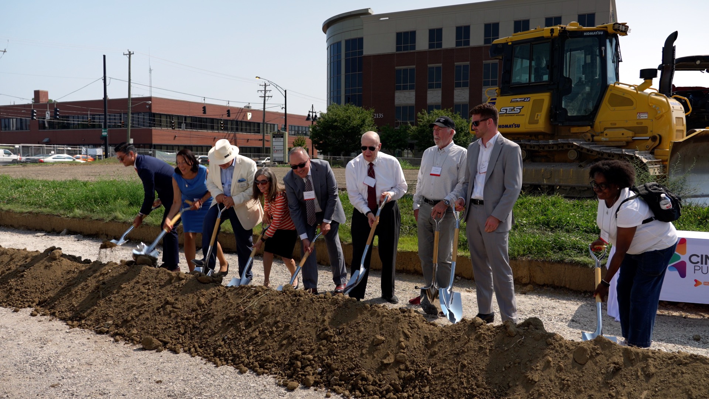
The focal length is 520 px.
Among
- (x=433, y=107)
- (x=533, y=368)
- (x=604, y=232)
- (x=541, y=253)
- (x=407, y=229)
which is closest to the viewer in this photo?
(x=533, y=368)

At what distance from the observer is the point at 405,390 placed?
11.3 ft

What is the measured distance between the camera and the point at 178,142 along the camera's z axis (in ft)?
208

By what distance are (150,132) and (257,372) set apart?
6053 cm

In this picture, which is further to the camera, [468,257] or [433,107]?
[433,107]

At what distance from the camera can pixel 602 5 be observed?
44.2m

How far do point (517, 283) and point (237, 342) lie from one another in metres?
3.83

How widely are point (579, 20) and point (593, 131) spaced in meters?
40.4

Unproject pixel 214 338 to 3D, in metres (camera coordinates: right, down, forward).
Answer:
(-1.17, 1.16, 4.34)

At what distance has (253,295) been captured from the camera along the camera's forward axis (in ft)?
15.3

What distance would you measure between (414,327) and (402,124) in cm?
4864

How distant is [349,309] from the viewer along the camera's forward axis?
13.6ft

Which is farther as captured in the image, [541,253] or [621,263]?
[541,253]

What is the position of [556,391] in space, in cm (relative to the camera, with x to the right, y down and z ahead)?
(121, 115, 313)

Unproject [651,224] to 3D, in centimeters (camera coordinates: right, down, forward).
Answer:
(211, 17, 368)

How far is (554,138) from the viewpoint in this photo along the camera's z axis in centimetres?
1166

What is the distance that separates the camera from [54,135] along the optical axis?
65938mm

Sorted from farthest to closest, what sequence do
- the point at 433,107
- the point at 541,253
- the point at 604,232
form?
the point at 433,107, the point at 541,253, the point at 604,232

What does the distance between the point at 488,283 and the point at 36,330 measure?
13.7 ft

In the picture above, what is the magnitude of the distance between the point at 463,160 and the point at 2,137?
81554 millimetres

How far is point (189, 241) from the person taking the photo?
21.3ft

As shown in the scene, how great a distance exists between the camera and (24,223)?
1091cm

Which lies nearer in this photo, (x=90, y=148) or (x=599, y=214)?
(x=599, y=214)
